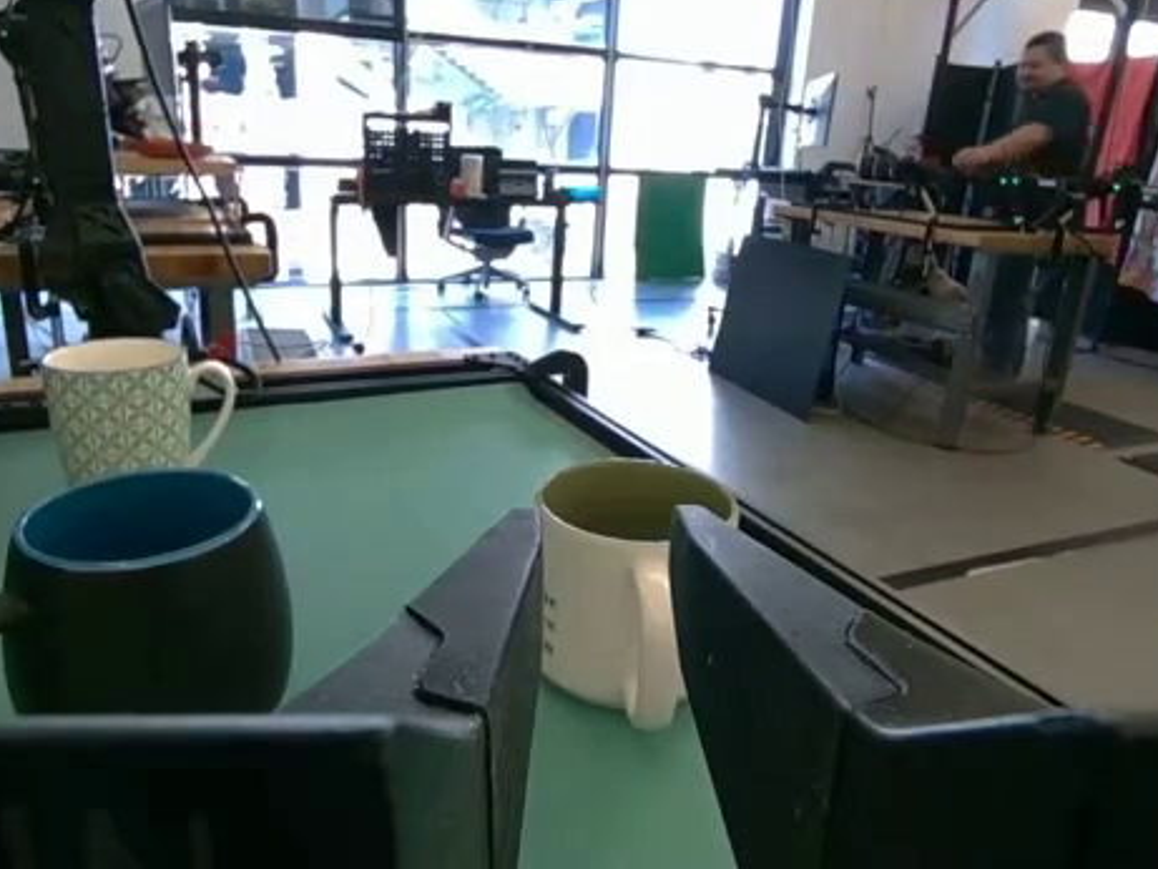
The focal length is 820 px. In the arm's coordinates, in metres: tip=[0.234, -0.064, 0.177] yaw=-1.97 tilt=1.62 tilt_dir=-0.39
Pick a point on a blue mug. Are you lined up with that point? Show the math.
Blue mug: pixel (139, 614)
Spot straight below the gripper: below the picture
Error right in the picture ~ -0.132 m
Error up in the picture ~ 0.123 m
Picture right, in the arm's axes = (cos(yaw), sin(yaw)) = (cos(-1.97), sin(-1.97)) = (-0.389, -0.921)
Picture up, in the arm's axes = (-sin(yaw), cos(yaw)) = (0.921, -0.389)
Move = error right * picture right + error up * picture up = -0.132 * (-0.389, -0.921) + 0.123 * (0.921, -0.389) = (0.165, 0.074) m
Goal = tip + move = (0.234, -0.064) + (0.165, 0.074) = (0.399, 0.010) m
Distance to move = sqrt(0.165**2 + 0.074**2) = 0.181 m
Lined up (within 0.02 m)? 0.181 >= 0.02, so no
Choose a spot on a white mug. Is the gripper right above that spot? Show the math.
White mug: pixel (609, 501)
Spot straight below the gripper: below the picture
Error right in the picture ~ 0.027 m
Error up in the picture ~ 0.283 m
Picture right, in the arm's axes = (cos(yaw), sin(yaw)) = (cos(-1.97), sin(-1.97)) = (-0.389, -0.921)
Picture up, in the arm's axes = (-sin(yaw), cos(yaw)) = (0.921, -0.389)
Move = error right * picture right + error up * picture up = 0.027 * (-0.389, -0.921) + 0.283 * (0.921, -0.389) = (0.250, -0.135) m
Goal = tip + move = (0.234, -0.064) + (0.250, -0.135) = (0.484, -0.199) m
Distance to move = sqrt(0.250**2 + (-0.135)**2) = 0.284 m
Lined up (within 0.02 m)? 0.284 >= 0.02, so no
